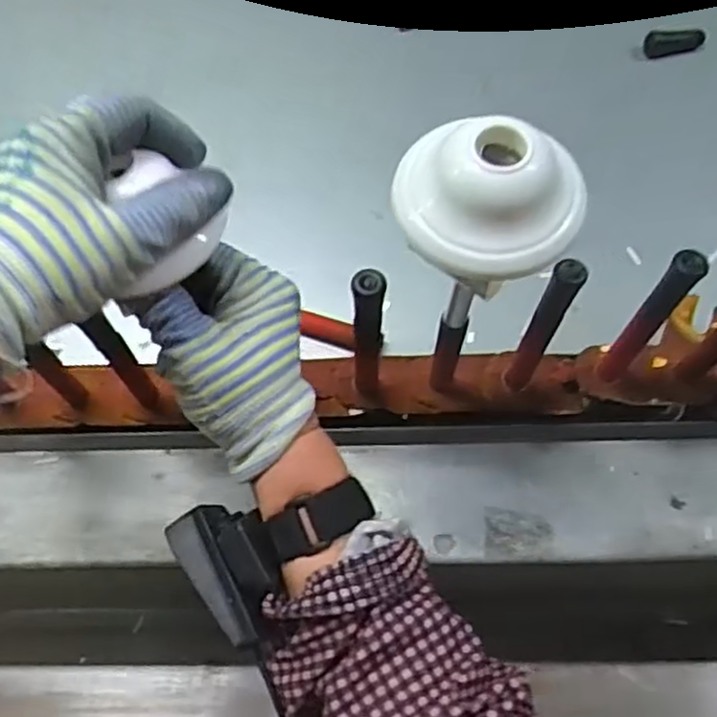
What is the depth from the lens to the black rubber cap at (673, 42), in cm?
69.1
